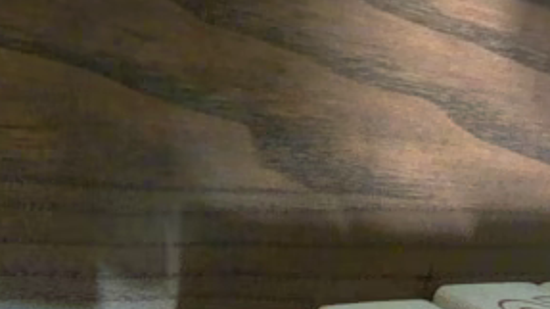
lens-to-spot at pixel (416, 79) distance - 0.130 m
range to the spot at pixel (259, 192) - 0.117 m
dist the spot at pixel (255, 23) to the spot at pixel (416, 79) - 0.037 m
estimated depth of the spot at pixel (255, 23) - 0.110 m
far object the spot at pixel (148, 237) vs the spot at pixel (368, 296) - The spot at pixel (368, 296)
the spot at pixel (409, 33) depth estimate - 0.127 m
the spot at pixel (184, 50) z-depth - 0.105 m
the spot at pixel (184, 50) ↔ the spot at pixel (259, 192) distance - 0.030 m
